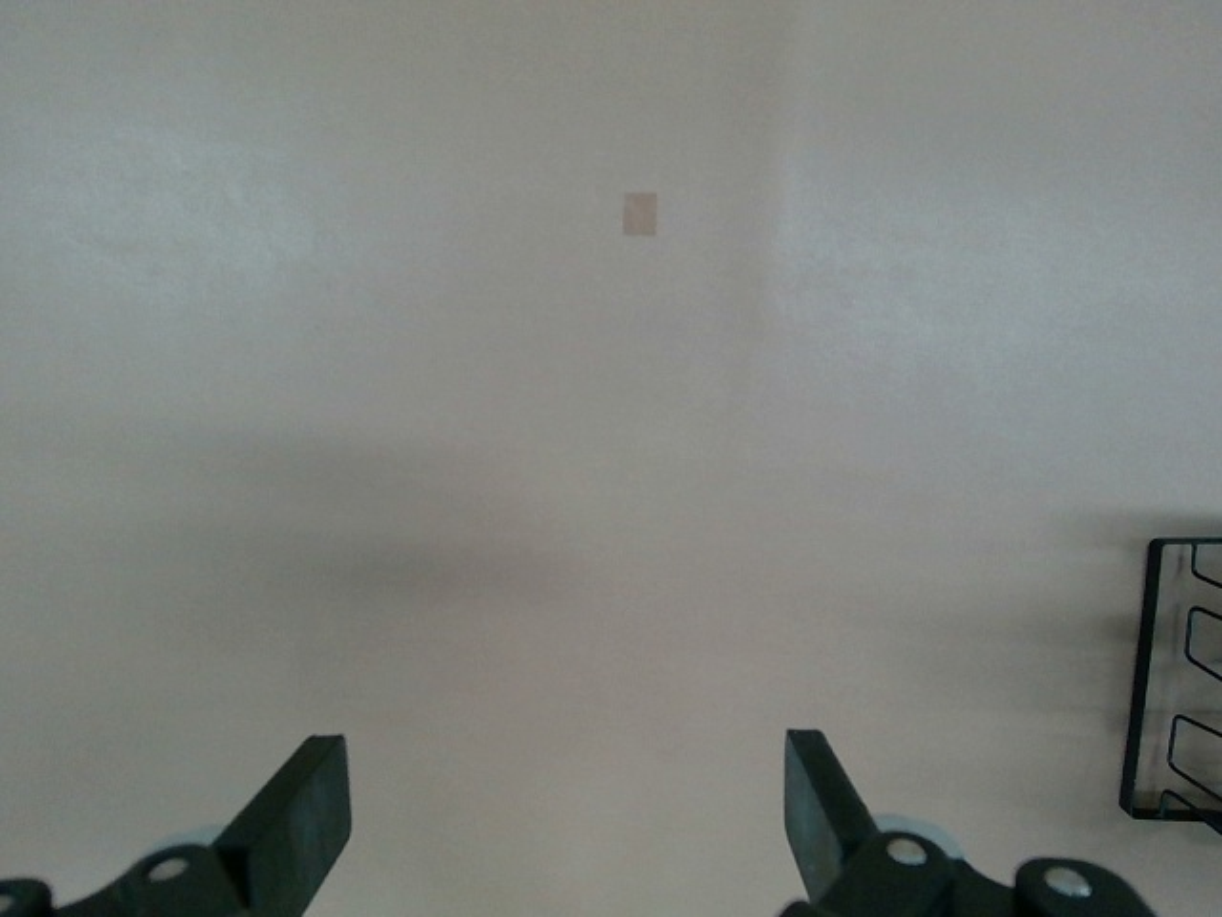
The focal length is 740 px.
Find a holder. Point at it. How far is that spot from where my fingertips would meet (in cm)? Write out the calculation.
Where the fingertips would meet: at (570, 747), depth ≈ 16.4 cm
Holder: at (1150, 686), depth ≈ 57.8 cm
Ahead = object depth - fingertip depth = 57.8 - 16.4 = 41.4 cm
Right of the fingertips ≈ 43.1 cm
Down from the fingertips ≈ 11.1 cm
Straight-line distance = sqrt(ahead^2 + right^2 + down^2) = sqrt(41.4^2 + 43.1^2 + 11.1^2) = 60.8 cm
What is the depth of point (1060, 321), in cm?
53.9
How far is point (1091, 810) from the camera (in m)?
0.594
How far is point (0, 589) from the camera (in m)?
0.584
